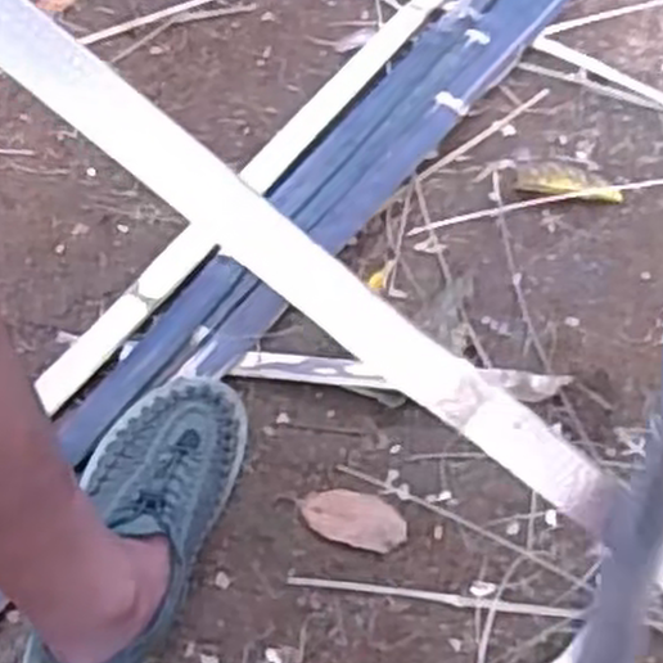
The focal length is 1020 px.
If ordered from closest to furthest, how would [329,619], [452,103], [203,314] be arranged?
[329,619]
[203,314]
[452,103]

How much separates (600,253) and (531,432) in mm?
604

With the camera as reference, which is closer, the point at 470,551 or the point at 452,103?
the point at 470,551

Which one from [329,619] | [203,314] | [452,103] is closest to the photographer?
[329,619]

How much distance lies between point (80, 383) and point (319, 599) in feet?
0.924

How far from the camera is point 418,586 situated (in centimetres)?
82.4

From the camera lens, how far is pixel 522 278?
0.989 meters

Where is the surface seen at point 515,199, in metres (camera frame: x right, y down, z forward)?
(0.184, -0.133, 1.036)

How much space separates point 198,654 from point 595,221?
0.567 m

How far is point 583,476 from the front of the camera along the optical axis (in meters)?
0.464

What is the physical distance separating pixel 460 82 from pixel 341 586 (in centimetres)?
55.1

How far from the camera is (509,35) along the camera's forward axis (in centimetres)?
112.1

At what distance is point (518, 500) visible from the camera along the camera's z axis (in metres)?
0.877

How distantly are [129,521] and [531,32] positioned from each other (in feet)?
2.333

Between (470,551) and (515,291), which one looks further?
(515,291)

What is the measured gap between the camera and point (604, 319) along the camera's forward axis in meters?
0.968

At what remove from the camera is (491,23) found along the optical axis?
3.719ft

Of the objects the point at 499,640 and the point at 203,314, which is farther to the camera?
the point at 203,314

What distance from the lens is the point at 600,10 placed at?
118.0cm

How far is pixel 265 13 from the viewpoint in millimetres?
1196

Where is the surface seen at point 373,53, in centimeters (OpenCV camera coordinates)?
(4.6, -30.9, 112.2)

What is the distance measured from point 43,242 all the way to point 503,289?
17.63 inches

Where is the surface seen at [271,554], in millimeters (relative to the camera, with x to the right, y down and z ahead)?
(-49, 179, 827)
